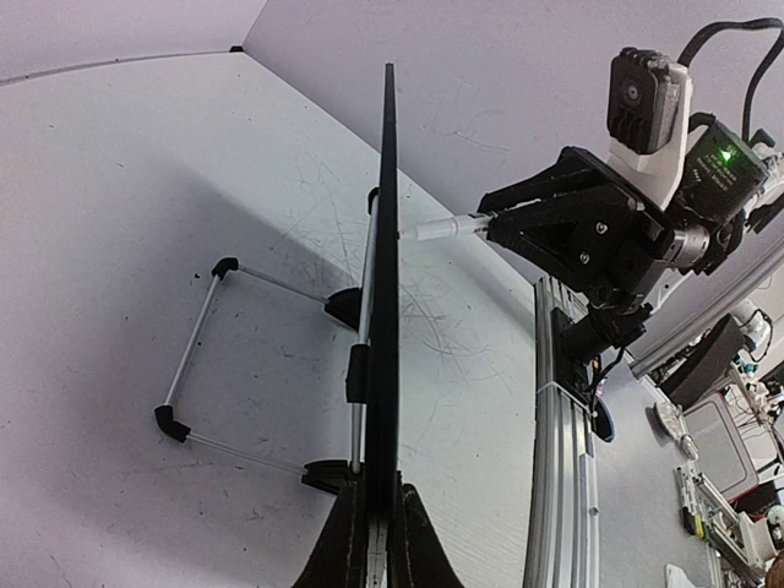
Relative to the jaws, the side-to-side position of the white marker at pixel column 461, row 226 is 1.5 in to the right.
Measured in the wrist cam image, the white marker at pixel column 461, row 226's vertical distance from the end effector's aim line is 1.1 in up.
